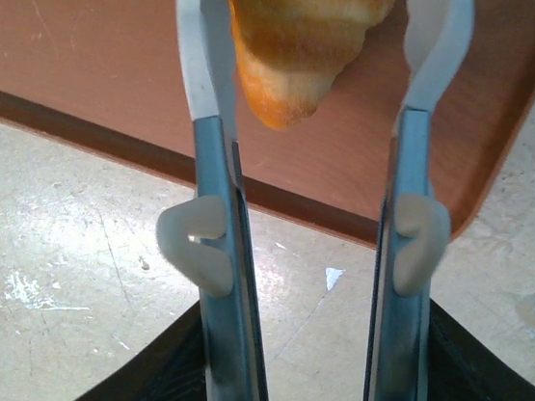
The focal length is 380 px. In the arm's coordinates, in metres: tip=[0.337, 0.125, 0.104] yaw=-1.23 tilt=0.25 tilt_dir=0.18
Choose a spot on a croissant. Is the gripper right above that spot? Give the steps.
Croissant: pixel (305, 9)
Where the gripper would land: (307, 206)
Error right in the picture: about 0.000 m
Error up in the picture: about 0.078 m
Picture right, in the arm's axes = (cos(yaw), sin(yaw)) = (cos(-1.23), sin(-1.23)) = (0.334, -0.942)
Picture up, in the arm's axes = (-sin(yaw), cos(yaw)) = (0.942, 0.334)
Move = error right * picture right + error up * picture up = 0.000 * (0.334, -0.942) + 0.078 * (0.942, 0.334) = (0.073, 0.026) m
Target = tip + move = (0.337, 0.125) + (0.073, 0.026) = (0.410, 0.151) m
Length of the move = sqrt(0.073^2 + 0.026^2) = 0.077 m
Lined up (within 0.02 m)? 0.077 >= 0.02, so no
